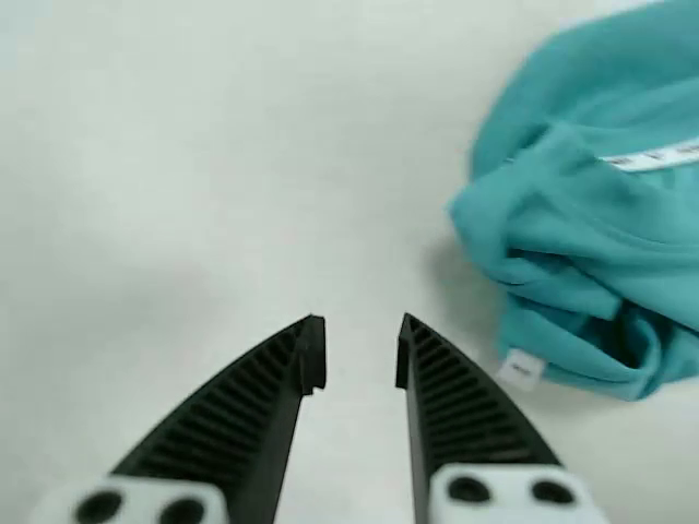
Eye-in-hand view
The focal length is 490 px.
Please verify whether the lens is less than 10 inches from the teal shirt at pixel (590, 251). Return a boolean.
True
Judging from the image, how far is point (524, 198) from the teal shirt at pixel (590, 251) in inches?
Around 1.5 inches.
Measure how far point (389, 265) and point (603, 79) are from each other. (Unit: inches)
~5.2 inches
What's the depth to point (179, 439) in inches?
Depth: 3.4 inches.
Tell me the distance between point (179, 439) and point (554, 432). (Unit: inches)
Around 8.1 inches, point to point.
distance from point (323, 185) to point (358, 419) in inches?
approx 4.6 inches
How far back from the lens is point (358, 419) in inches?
Roughly 9.7 inches.
